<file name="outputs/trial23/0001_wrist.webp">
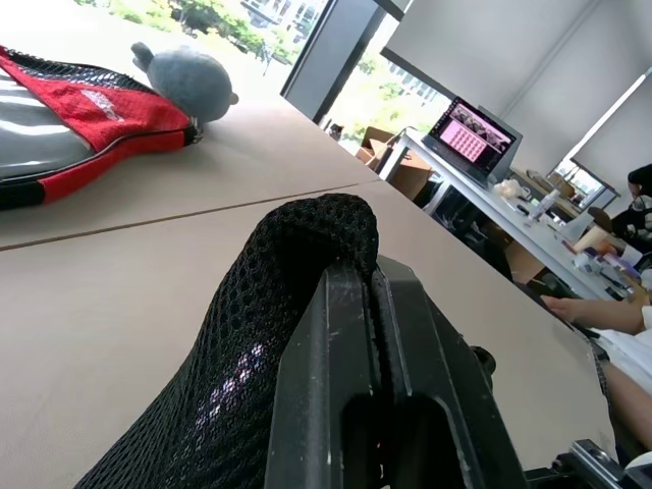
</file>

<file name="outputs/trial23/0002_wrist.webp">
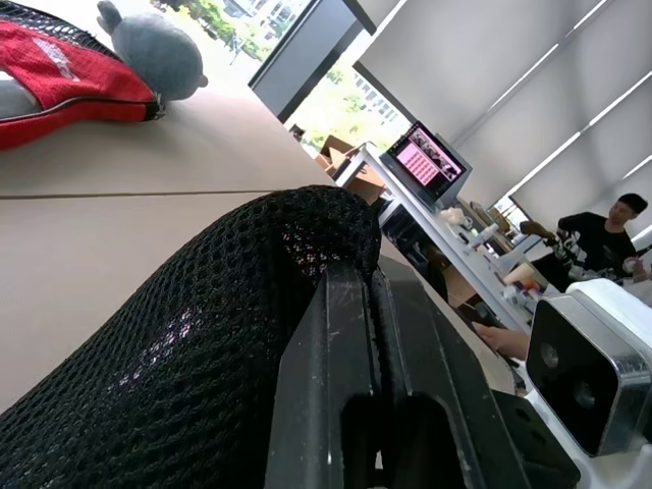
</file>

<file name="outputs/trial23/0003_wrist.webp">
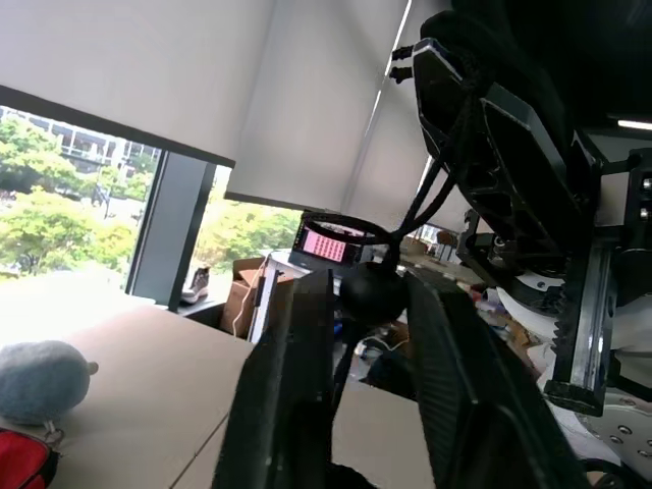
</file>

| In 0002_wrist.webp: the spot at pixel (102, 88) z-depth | 0.27m. |
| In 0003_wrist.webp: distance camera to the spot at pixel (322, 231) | 0.12m. |
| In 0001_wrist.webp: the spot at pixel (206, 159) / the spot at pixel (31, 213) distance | 0.16m. |
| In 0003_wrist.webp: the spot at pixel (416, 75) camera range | 0.10m. |
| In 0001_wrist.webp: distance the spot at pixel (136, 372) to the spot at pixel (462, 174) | 1.01m. |
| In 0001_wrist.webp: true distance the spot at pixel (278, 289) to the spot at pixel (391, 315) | 0.04m. |
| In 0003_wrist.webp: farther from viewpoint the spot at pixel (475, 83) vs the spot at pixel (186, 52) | The spot at pixel (186, 52). |
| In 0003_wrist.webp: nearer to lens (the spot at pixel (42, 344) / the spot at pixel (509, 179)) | The spot at pixel (509, 179). |
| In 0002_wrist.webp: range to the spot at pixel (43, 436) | 0.10m. |
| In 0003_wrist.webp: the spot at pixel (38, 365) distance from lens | 0.30m. |
